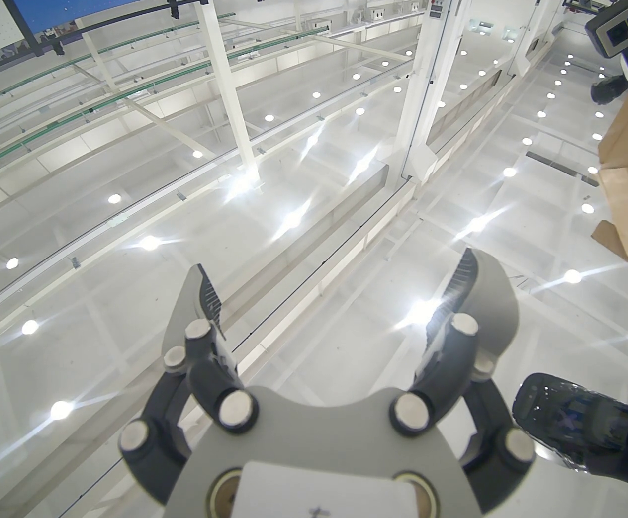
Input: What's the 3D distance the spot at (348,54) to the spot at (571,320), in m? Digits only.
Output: 7.38
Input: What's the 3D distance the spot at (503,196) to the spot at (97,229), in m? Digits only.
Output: 7.49
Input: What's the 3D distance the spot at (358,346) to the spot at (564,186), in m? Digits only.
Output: 5.19
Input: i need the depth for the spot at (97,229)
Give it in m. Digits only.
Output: 3.73
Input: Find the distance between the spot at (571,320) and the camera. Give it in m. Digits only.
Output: 3.36
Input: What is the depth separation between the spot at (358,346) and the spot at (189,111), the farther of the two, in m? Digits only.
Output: 0.62
